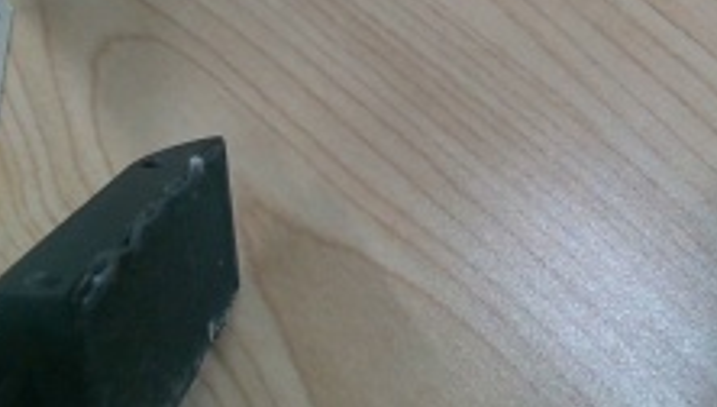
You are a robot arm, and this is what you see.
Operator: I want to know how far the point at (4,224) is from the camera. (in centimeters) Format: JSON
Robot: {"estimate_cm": 11.8}
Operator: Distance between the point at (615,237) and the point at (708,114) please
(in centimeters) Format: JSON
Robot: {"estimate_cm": 2.8}
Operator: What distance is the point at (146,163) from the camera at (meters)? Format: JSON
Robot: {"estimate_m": 0.085}
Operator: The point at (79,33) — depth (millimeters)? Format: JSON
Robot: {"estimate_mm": 131}
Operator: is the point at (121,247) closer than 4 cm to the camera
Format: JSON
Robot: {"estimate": false}
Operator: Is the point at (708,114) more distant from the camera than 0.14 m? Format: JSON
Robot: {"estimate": false}
